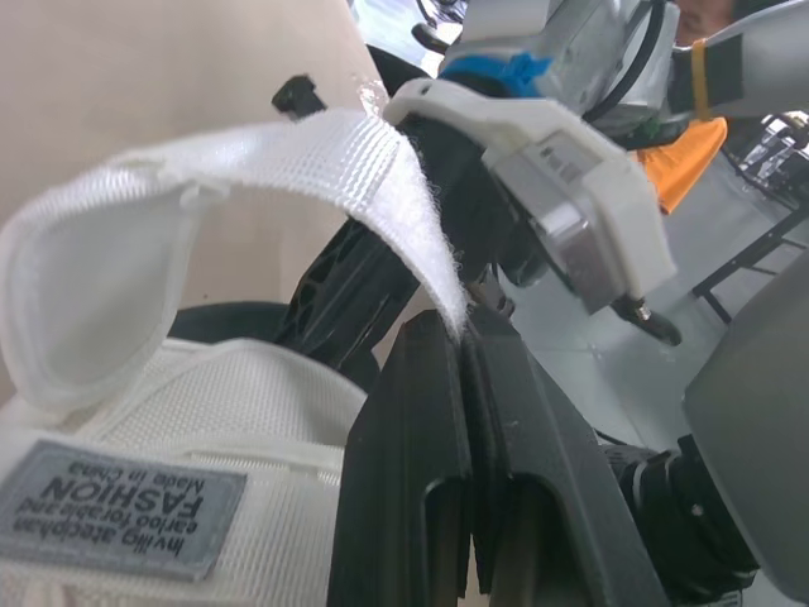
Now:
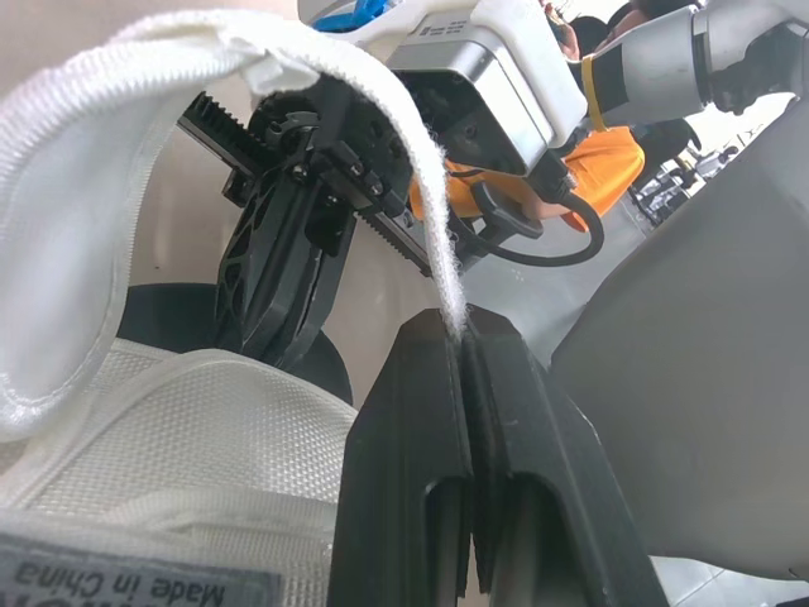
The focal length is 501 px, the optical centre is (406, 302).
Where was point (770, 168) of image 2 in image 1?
out of view
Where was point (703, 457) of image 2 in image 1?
out of view
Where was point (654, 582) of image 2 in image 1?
on the gripper
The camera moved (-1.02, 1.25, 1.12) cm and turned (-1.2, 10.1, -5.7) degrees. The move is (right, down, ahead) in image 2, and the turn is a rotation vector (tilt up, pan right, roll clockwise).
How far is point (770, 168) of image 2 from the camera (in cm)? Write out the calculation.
In image 1: out of view, so can't triangulate
Estimated depth ≈ 23.5 cm
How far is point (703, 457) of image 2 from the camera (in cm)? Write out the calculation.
In image 1: out of view, so can't triangulate
Estimated depth ≈ 25.6 cm
